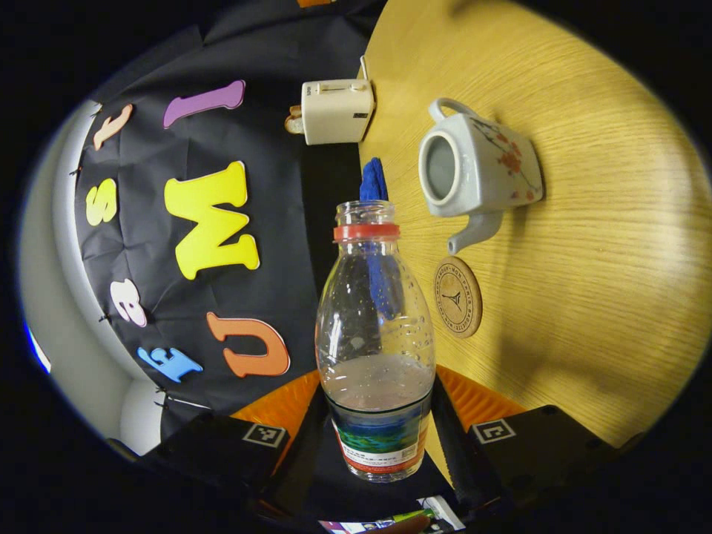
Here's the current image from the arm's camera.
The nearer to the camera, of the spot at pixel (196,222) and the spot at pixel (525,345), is the spot at pixel (525,345).
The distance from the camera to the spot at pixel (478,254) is 17.5 cm.
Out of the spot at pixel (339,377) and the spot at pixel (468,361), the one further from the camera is the spot at pixel (468,361).
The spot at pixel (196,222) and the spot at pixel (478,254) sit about 67.4 cm from each other.
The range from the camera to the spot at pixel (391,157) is 34.8 cm.
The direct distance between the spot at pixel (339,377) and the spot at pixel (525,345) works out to 12.7 cm.
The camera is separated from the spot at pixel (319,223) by 58.7 cm.
